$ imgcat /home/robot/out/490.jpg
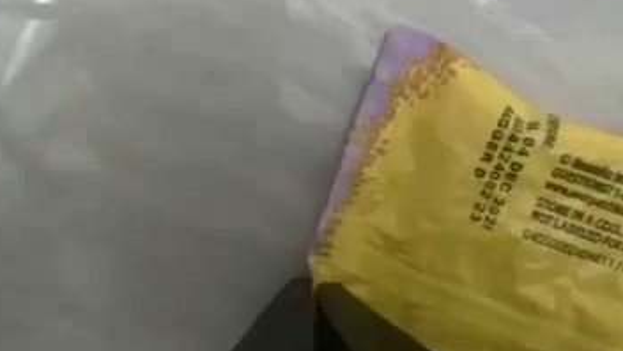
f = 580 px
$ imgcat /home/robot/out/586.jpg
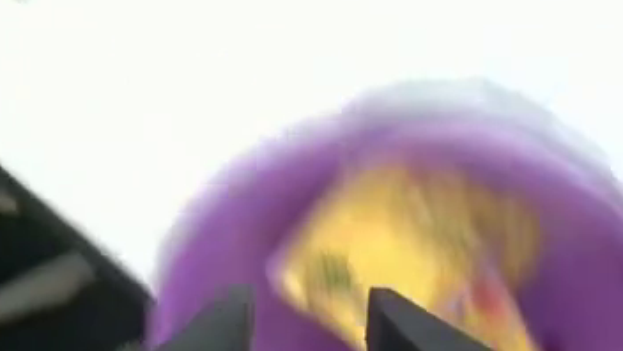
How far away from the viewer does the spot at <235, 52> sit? 298 millimeters
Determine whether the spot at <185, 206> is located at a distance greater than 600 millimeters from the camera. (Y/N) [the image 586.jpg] N
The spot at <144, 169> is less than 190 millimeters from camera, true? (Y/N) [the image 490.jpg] Y
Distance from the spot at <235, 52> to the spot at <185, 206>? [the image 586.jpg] 94 millimeters
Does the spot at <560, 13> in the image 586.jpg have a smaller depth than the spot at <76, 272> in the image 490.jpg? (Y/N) N
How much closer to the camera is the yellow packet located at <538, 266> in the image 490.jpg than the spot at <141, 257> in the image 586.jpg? 241 millimeters
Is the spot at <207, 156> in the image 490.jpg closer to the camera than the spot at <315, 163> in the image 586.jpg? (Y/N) Y
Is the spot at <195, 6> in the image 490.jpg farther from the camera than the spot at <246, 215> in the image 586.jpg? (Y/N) N
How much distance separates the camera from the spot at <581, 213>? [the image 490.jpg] 106 millimeters
